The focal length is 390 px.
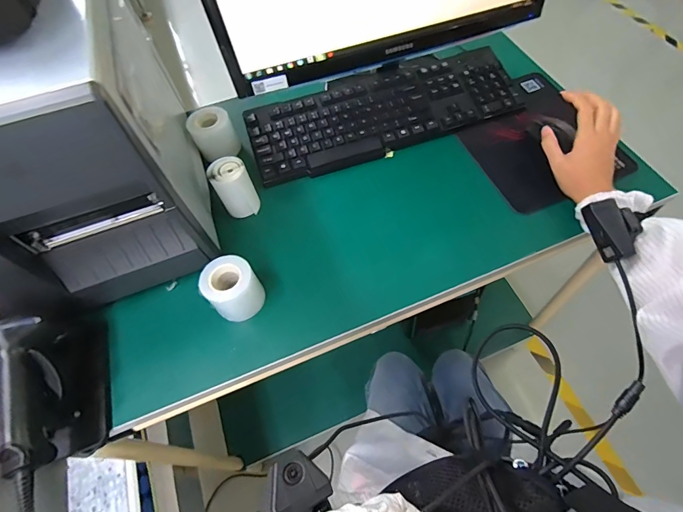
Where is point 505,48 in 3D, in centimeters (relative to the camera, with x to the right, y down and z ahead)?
(30.7, -38.8, 70.2)

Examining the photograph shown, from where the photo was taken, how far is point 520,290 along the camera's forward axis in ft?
3.755

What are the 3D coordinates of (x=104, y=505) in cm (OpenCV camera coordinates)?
(-41.4, 43.8, 71.2)

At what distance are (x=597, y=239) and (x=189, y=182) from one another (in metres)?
0.505

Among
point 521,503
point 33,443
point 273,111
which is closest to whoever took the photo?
point 521,503

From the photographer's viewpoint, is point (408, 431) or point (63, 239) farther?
point (408, 431)

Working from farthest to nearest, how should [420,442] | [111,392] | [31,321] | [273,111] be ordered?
[273,111], [420,442], [111,392], [31,321]

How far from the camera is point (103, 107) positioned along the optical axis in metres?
0.315

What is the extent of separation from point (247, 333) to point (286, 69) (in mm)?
380

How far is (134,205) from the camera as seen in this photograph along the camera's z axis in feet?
1.413

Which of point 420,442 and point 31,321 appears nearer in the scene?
point 31,321

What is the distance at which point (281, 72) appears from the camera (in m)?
0.571

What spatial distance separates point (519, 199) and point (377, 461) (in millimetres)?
436

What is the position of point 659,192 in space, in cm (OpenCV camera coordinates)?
(45.4, -9.2, 52.2)

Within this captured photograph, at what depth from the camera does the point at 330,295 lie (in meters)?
0.571

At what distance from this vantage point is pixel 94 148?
0.338 meters

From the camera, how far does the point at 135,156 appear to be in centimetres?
35.1

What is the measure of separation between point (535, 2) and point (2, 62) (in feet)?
2.230

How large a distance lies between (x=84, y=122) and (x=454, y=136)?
1.544 feet

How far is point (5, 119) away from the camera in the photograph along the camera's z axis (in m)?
0.305

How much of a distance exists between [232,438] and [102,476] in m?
0.274

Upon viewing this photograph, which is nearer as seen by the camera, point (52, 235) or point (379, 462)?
point (52, 235)

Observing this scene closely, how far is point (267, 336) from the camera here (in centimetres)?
53.3
